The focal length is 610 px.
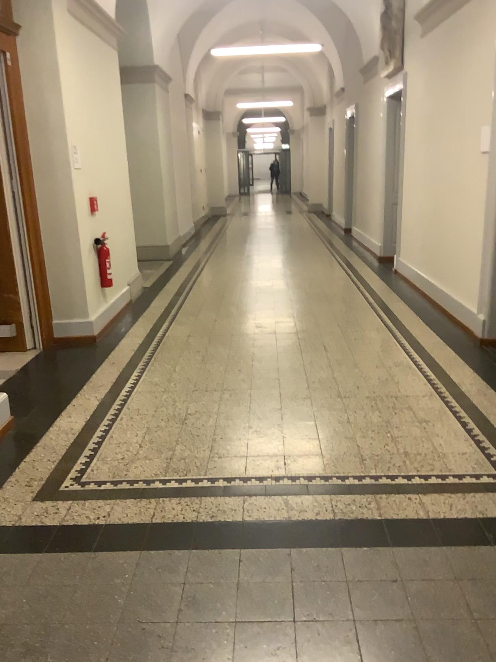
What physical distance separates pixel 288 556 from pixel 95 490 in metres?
1.06

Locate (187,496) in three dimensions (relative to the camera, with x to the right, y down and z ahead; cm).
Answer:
(-29, 78, 288)

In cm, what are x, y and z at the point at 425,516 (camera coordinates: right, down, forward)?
(77, 80, 264)

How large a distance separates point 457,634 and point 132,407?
2478 mm

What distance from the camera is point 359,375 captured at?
4391 mm

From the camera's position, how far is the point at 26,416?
12.5ft

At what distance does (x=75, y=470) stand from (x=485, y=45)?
429cm

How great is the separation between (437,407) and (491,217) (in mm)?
1631

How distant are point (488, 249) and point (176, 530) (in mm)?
3247

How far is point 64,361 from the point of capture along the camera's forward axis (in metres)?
4.84

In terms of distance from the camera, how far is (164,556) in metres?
2.44

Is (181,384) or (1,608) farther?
(181,384)

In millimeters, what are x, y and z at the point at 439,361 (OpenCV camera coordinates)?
(1447, 231, 4576)

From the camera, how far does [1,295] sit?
3861 mm

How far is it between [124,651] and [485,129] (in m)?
4.31

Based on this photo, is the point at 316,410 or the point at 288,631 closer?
the point at 288,631

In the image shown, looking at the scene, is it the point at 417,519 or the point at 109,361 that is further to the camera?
the point at 109,361

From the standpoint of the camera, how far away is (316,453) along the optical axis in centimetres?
326

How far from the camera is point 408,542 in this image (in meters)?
2.48

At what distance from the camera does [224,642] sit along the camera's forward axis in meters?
1.98

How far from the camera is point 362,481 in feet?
9.67

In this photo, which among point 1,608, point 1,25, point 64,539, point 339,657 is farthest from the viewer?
point 1,25

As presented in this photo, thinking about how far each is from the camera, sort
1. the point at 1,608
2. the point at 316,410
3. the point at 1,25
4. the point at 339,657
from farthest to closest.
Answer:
the point at 1,25
the point at 316,410
the point at 1,608
the point at 339,657
